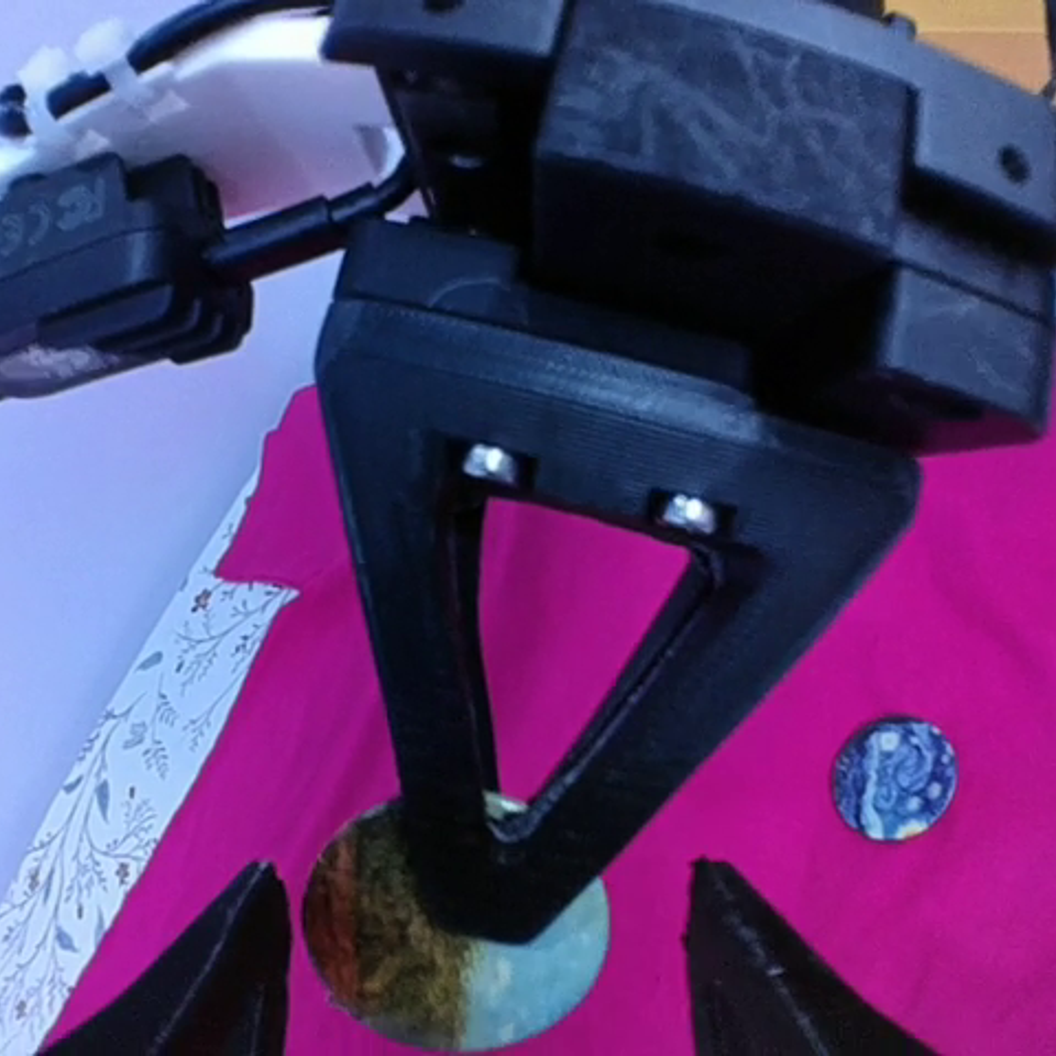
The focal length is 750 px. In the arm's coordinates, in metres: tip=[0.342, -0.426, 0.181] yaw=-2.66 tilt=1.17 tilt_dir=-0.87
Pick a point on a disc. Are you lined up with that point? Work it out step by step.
Disc: at (432, 988)
Where the gripper would land, going straight down: (488, 897)
Gap right in the picture ≈ -0.011 m
Gap up in the picture ≈ -0.012 m
Picture right, in the arm's axes = (cos(yaw), sin(yaw)) = (cos(-2.66), sin(-2.66)) = (-0.886, -0.463)
Picture up, in the arm's axes = (-sin(yaw), cos(yaw)) = (0.463, -0.886)
Move = gap right · picture right + gap up · picture up = -0.011 · (-0.886, -0.463) + (-0.012) · (0.463, -0.886) = (0.004, 0.016) m
Goal = tip + move = (0.342, -0.426) + (0.004, 0.016) = (0.346, -0.410) m
Length of the move = √(0.004² + 0.016²) = 0.016 m
Lined up (within 0.02 m)? 0.016 < 0.02, so yes
